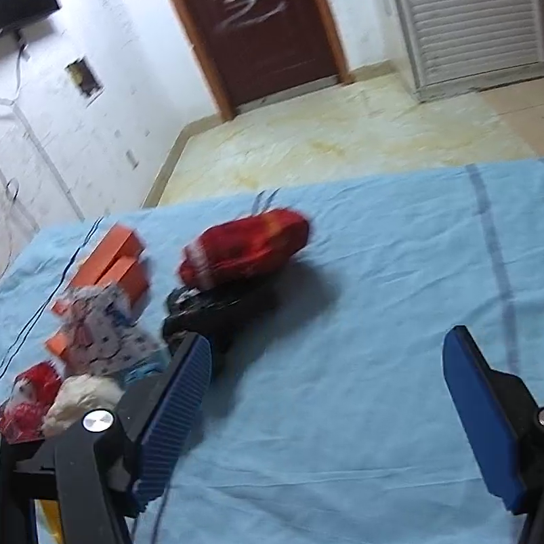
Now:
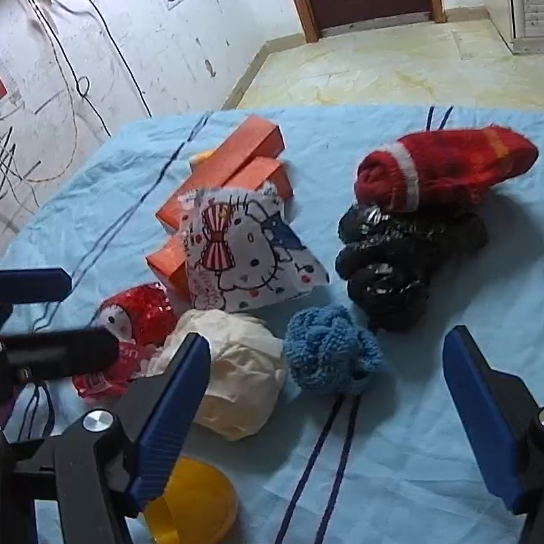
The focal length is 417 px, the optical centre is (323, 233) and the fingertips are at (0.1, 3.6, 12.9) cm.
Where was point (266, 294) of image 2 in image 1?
[118, 361]
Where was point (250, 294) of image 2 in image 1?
[107, 362]
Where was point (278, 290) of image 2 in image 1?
[125, 358]
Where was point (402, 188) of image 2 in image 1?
[194, 273]
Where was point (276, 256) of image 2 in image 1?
[118, 333]
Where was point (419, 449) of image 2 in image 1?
[218, 464]
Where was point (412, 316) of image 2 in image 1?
[211, 367]
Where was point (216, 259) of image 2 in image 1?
[82, 339]
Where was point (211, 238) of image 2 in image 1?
[78, 325]
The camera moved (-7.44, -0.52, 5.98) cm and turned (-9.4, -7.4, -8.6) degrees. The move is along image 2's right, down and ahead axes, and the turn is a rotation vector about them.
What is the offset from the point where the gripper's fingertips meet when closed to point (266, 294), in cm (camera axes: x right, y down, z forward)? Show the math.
In image 1: (118, 361)
Lens distortion: too large to triangulate
Depth: about 18.1 cm
Right of the camera = (x - centre x) * depth / focal length = (266 - 323) * 18.1 / 417 = -2.5 cm
Down from the camera = (y - centre y) * depth / focal length = (294 - 233) * 18.1 / 417 = 2.6 cm
Offset = (right, down, depth) - fingertips = (-2.5, 2.6, 18.1) - (0.1, 3.6, 12.9) = (-2.6, -1.0, 5.2) cm
Between the fingers? no
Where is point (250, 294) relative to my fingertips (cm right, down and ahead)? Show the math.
In image 1: (107, 362)
Lens distortion: too large to triangulate
Depth: about 18.0 cm
Right of the camera = (x - centre x) * depth / focal length = (250 - 323) * 18.0 / 417 = -3.2 cm
Down from the camera = (y - centre y) * depth / focal length = (294 - 233) * 18.0 / 417 = 2.6 cm
Offset = (right, down, depth) - fingertips = (-3.2, 2.6, 18.0) - (0.1, 3.6, 12.9) = (-3.3, -1.0, 5.1) cm
Between the fingers? no
